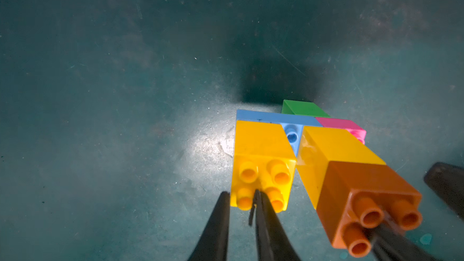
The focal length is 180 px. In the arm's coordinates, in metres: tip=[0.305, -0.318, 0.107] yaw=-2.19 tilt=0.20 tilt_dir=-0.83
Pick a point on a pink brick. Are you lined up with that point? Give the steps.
Pink brick: pixel (340, 124)
Going straight down, the gripper lands at: (243, 204)
Offset right in the picture ≈ 0.073 m
Offset up in the picture ≈ 0.025 m
Picture right, in the arm's axes = (cos(yaw), sin(yaw)) = (cos(-2.19), sin(-2.19)) = (-0.580, -0.814)
Picture up, in the arm's axes = (-sin(yaw), cos(yaw)) = (0.814, -0.580)
Move = offset right * picture right + offset up * picture up = 0.073 * (-0.580, -0.814) + 0.025 * (0.814, -0.580) = (-0.022, -0.074) m
New position = tip + move = (0.305, -0.318) + (-0.022, -0.074) = (0.283, -0.392) m
Distance to move = sqrt((-0.022)^2 + (-0.074)^2) = 0.077 m
Lined up (within 0.02 m)? 0.077 >= 0.02, so no
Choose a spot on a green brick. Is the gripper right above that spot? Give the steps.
Green brick: pixel (303, 108)
Going straight down, the gripper lands at: (243, 204)
Offset right in the picture ≈ 0.056 m
Offset up in the picture ≈ 0.028 m
Picture right, in the arm's axes = (cos(yaw), sin(yaw)) = (cos(-2.19), sin(-2.19)) = (-0.580, -0.814)
Picture up, in the arm's axes = (-sin(yaw), cos(yaw)) = (0.814, -0.580)
Move = offset right * picture right + offset up * picture up = 0.056 * (-0.580, -0.814) + 0.028 * (0.814, -0.580) = (-0.010, -0.062) m
New position = tip + move = (0.305, -0.318) + (-0.010, -0.062) = (0.295, -0.380) m
Distance to move = sqrt((-0.010)^2 + (-0.062)^2) = 0.063 m
Lined up (within 0.02 m)? 0.063 >= 0.02, so no
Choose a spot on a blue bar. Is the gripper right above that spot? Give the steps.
Blue bar: pixel (266, 115)
Going straight down, the gripper lands at: (243, 204)
Offset right in the picture ≈ 0.019 m
Offset up in the picture ≈ 0.030 m
Picture right, in the arm's axes = (cos(yaw), sin(yaw)) = (cos(-2.19), sin(-2.19)) = (-0.580, -0.814)
Picture up, in the arm's axes = (-sin(yaw), cos(yaw)) = (0.814, -0.580)
Move = offset right * picture right + offset up * picture up = 0.019 * (-0.580, -0.814) + 0.030 * (0.814, -0.580) = (0.013, -0.033) m
New position = tip + move = (0.305, -0.318) + (0.013, -0.033) = (0.318, -0.351) m
Distance to move = sqrt(0.013^2 + (-0.033)^2) = 0.035 m
Lined up (within 0.02 m)? 0.035 >= 0.02, so no
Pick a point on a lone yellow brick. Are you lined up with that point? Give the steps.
Lone yellow brick: pixel (260, 146)
Going straight down, the gripper lands at: (243, 204)
Offset right in the picture ≈ 0.010 m
Offset up in the picture ≈ 0.026 m
Picture right, in the arm's axes = (cos(yaw), sin(yaw)) = (cos(-2.19), sin(-2.19)) = (-0.580, -0.814)
Picture up, in the arm's axes = (-sin(yaw), cos(yaw)) = (0.814, -0.580)
Move = offset right * picture right + offset up * picture up = 0.010 * (-0.580, -0.814) + 0.026 * (0.814, -0.580) = (0.015, -0.023) m
New position = tip + move = (0.305, -0.318) + (0.015, -0.023) = (0.320, -0.341) m
Distance to move = sqrt(0.015^2 + (-0.023)^2) = 0.027 m
Lined up (within 0.02 m)? 0.027 >= 0.02, so no
